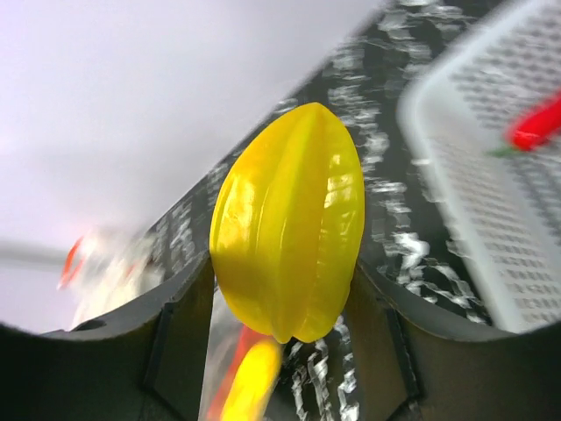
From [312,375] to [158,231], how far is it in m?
0.59

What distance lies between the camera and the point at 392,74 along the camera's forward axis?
1.527 feet

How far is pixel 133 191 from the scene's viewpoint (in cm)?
77.3

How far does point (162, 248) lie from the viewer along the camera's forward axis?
2.721 feet

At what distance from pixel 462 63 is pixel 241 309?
0.32 metres

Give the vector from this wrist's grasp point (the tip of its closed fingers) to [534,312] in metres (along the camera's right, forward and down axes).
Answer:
(0.170, 0.079, 0.047)

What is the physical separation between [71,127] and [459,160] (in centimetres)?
60.3

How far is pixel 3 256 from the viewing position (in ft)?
2.78

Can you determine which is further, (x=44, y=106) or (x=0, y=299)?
(x=0, y=299)

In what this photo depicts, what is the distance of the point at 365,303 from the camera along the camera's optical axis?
0.339ft

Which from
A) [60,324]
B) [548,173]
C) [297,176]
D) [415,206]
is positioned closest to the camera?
[297,176]

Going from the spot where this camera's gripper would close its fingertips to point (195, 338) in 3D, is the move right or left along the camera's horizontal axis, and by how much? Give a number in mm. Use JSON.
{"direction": "left", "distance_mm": 25}

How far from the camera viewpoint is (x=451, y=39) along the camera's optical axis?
1.356ft

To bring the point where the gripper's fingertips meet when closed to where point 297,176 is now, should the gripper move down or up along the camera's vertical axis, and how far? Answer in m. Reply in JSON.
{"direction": "up", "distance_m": 0.032}

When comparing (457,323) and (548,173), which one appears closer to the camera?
(457,323)

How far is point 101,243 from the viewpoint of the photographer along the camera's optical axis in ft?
2.71

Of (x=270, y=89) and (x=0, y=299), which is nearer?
(x=270, y=89)

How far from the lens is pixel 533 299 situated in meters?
0.24

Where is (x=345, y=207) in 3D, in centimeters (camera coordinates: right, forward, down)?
(2.2, 12.0, -0.2)

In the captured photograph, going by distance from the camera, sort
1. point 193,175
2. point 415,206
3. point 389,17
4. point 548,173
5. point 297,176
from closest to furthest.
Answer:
point 297,176
point 548,173
point 415,206
point 389,17
point 193,175

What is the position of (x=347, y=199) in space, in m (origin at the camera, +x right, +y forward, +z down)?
(0.022, 0.120, -0.005)

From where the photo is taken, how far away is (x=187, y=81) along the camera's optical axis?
0.56 meters

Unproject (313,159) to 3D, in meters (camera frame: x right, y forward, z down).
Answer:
(0.010, 0.117, -0.019)

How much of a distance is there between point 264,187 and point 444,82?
286 millimetres

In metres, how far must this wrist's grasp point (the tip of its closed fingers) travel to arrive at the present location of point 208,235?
0.59

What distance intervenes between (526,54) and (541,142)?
0.283ft

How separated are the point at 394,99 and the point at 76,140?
1.785 feet
